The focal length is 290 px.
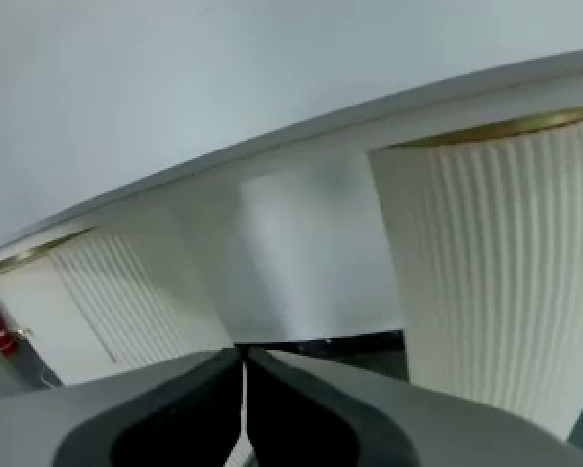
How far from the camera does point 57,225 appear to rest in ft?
0.829

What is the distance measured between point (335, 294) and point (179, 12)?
2.941ft

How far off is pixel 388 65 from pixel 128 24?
71.0 centimetres

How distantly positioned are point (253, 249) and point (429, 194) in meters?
0.658

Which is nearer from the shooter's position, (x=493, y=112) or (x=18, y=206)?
(x=493, y=112)

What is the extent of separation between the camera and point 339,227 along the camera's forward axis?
2.564 feet

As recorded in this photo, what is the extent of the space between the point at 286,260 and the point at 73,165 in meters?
0.818

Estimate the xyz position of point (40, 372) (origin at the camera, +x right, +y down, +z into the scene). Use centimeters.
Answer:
(-136.6, 83.6, 124.1)

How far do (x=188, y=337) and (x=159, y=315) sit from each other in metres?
0.092

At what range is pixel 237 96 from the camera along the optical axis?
26.91 inches

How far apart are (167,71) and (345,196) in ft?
1.911

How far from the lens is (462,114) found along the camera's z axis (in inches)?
5.38

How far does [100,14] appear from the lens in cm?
61.4

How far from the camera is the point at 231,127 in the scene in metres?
0.721

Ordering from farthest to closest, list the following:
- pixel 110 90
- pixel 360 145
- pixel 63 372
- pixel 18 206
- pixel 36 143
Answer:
pixel 18 206
pixel 36 143
pixel 110 90
pixel 63 372
pixel 360 145

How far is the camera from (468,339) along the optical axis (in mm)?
279

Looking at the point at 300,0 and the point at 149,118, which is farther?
the point at 149,118

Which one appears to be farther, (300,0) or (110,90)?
(110,90)

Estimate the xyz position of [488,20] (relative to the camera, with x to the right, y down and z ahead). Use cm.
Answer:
(46.5, -45.9, 51.9)

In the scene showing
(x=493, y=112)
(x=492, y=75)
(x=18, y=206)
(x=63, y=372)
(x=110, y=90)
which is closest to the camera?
(x=492, y=75)

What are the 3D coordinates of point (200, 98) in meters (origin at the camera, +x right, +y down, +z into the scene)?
(-0.233, -0.355, 0.698)

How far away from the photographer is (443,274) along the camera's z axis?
0.887ft

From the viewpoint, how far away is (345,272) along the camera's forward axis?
83.7cm
